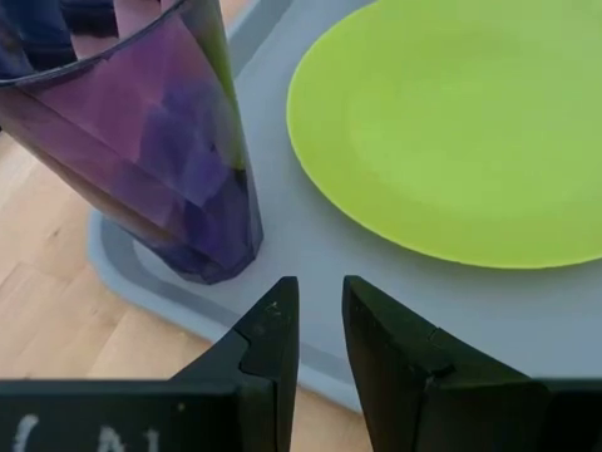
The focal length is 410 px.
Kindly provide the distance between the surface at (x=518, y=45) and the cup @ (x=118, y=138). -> roughly 29.2 centimetres
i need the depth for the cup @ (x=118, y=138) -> roughly 12.2 centimetres
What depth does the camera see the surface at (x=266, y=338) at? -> roughly 7.0 centimetres
